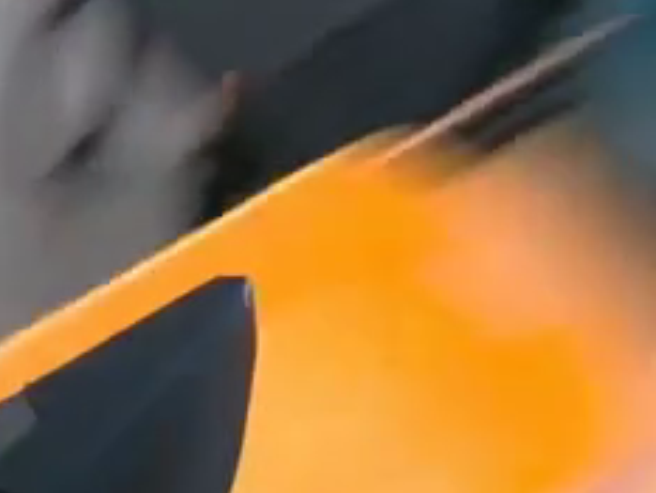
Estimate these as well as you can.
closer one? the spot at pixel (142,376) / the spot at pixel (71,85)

the spot at pixel (142,376)

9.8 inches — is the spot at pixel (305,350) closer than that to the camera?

no

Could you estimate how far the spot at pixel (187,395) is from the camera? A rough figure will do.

3 inches

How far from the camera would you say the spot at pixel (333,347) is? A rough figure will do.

14 inches

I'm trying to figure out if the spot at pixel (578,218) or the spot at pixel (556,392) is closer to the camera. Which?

the spot at pixel (556,392)

